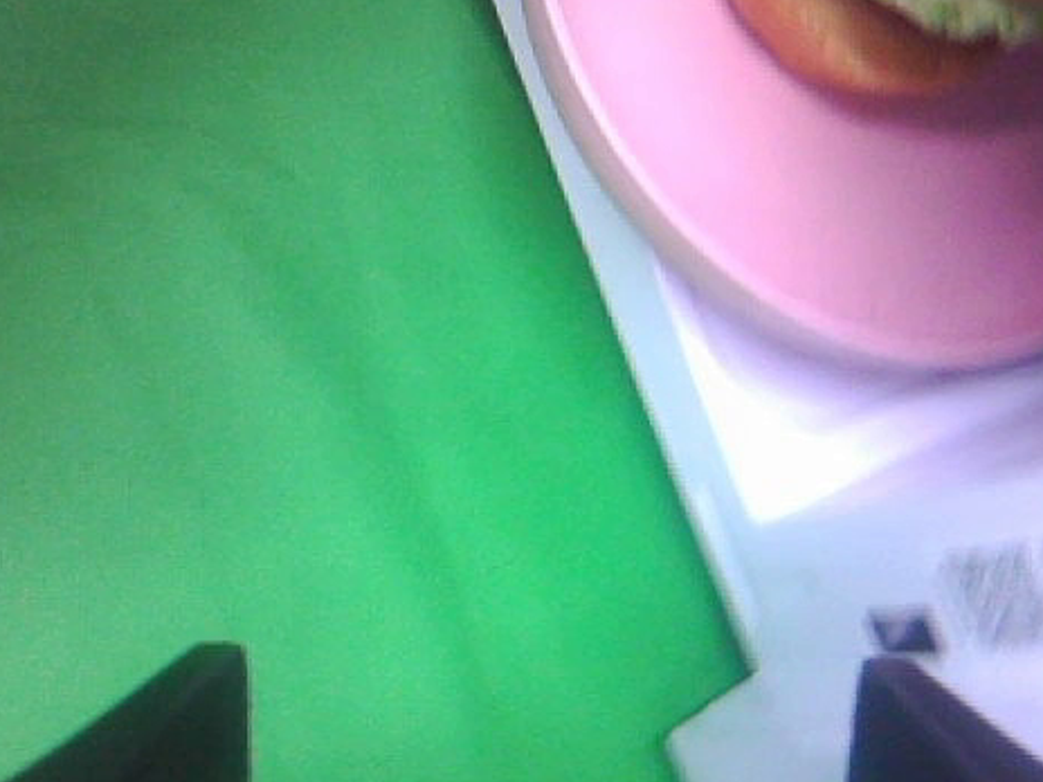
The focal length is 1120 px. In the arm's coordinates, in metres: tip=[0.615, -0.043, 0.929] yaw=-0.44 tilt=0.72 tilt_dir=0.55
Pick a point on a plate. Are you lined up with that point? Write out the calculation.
Plate: at (882, 207)
Where the gripper would land, going straight down: (238, 702)
Error right in the picture ≈ 0.148 m
Error up in the picture ≈ 0.131 m
Picture right, in the arm's axes = (cos(yaw), sin(yaw)) = (cos(-0.44), sin(-0.44)) = (0.905, -0.426)
Picture up, in the arm's axes = (-sin(yaw), cos(yaw)) = (0.426, 0.905)
Move = error right × picture right + error up × picture up = 0.148 × (0.905, -0.426) + 0.131 × (0.426, 0.905) = (0.190, 0.056) m
Goal = tip + move = (0.615, -0.043) + (0.190, 0.056) = (0.805, 0.013) m
Length of the move = √(0.190² + 0.056²) = 0.198 m
Lined up (within 0.02 m)? 0.198 ≥ 0.02, so no
